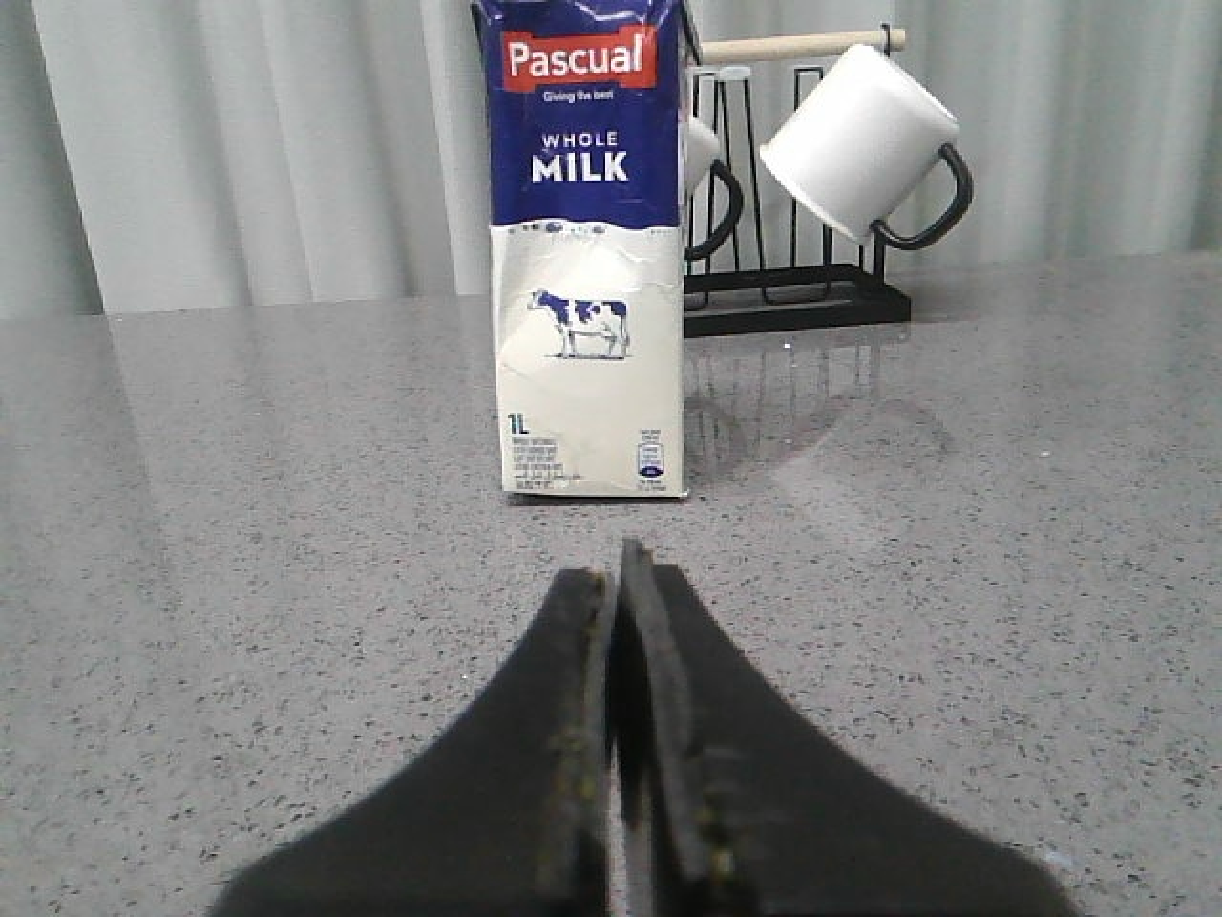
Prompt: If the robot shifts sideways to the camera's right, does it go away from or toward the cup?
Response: toward

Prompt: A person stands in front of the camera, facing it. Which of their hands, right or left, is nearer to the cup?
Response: left

